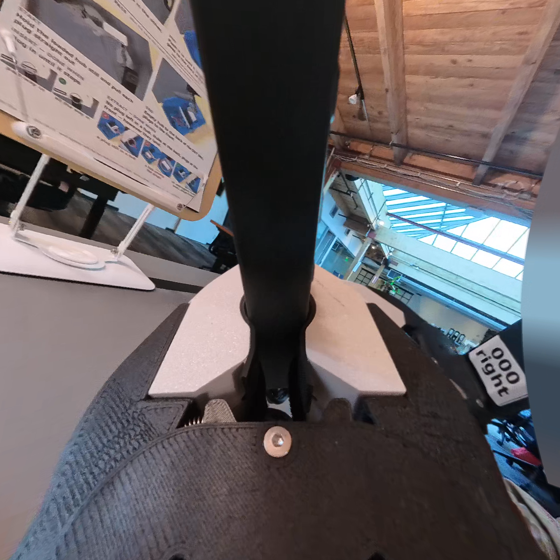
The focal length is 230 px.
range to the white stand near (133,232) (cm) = 44.7
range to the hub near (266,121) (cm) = 4.6
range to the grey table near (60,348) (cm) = 22.3
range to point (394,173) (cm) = 429.4
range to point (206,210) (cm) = 49.2
